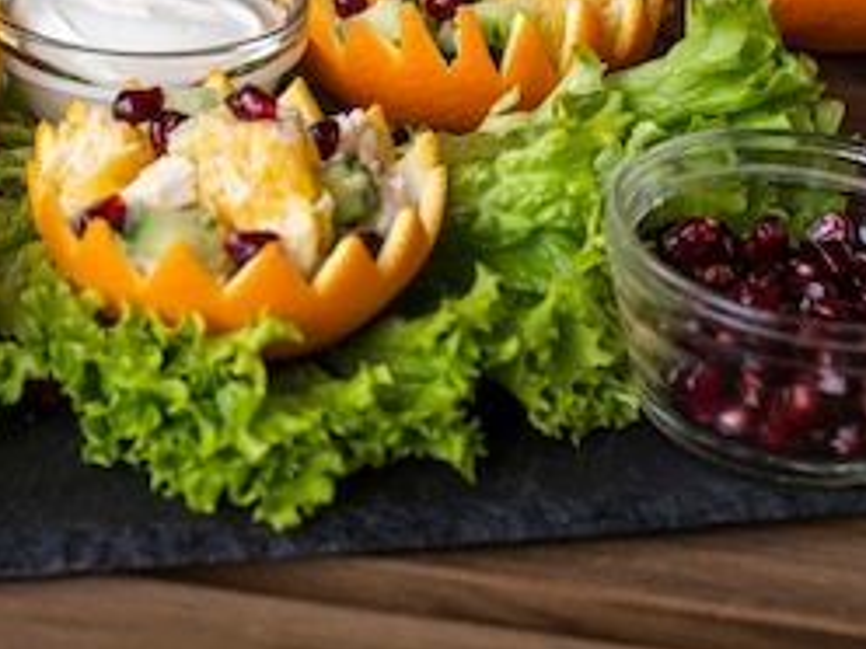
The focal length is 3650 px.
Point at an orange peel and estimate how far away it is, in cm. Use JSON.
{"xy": [260, 273], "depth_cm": 71.7}
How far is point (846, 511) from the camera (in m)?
0.73
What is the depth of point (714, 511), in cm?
72.8
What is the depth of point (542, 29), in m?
0.83
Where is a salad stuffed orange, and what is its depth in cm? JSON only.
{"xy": [239, 207], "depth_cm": 73.2}
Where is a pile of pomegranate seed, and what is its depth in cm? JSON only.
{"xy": [815, 364], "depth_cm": 72.6}
